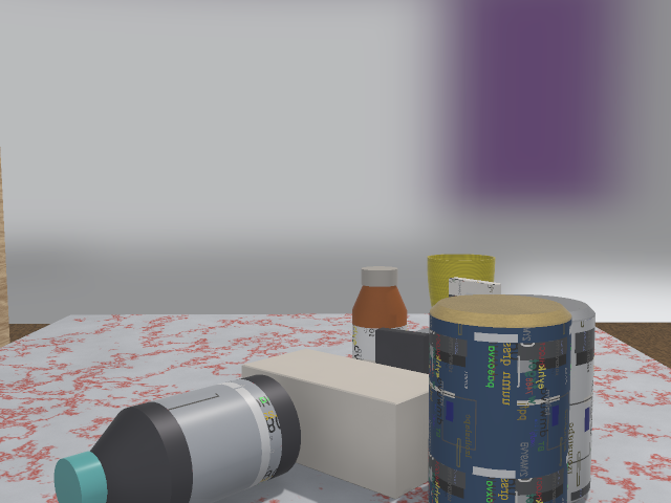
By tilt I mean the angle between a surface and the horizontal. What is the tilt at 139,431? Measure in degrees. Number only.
44
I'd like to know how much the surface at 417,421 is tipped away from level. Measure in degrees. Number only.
90
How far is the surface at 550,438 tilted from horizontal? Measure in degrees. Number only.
90
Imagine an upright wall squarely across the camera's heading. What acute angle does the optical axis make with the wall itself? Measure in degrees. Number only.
85
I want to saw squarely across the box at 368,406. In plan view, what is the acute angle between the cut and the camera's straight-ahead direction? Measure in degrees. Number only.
42
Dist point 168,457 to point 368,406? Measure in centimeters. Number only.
12
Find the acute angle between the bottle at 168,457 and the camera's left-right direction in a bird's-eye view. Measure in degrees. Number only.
46
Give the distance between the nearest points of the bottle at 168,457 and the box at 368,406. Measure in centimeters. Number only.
2
